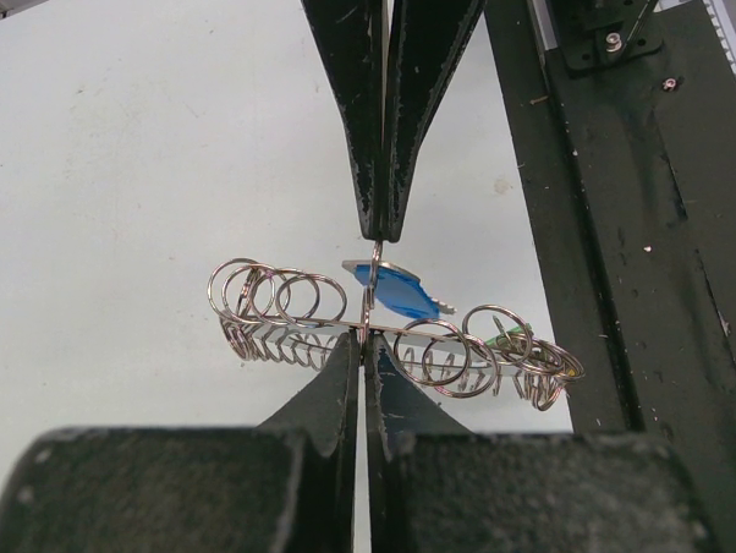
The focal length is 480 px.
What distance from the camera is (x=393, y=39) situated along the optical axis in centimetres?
10.7

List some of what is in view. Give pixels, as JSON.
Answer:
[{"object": "blue-tagged key", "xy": [395, 293]}]

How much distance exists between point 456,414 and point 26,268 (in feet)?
1.561

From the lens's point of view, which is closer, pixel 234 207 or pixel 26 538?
pixel 26 538

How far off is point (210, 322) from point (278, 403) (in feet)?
0.327

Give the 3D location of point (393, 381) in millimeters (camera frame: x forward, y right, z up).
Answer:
(102, 5, -22)

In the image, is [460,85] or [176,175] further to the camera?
[176,175]

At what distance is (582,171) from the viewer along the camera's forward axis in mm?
361

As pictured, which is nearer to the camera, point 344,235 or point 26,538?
point 26,538

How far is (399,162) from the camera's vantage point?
0.128 m

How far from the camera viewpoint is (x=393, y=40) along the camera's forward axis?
0.108 m

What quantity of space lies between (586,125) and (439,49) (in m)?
0.311

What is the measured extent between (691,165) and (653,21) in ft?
0.408

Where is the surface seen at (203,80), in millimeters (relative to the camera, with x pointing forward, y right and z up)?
(510, -176, 210)

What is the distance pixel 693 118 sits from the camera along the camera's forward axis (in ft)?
1.132

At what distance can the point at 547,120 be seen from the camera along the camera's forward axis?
396 millimetres

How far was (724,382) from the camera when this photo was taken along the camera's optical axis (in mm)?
294

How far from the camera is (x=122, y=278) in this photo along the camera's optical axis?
0.468 meters
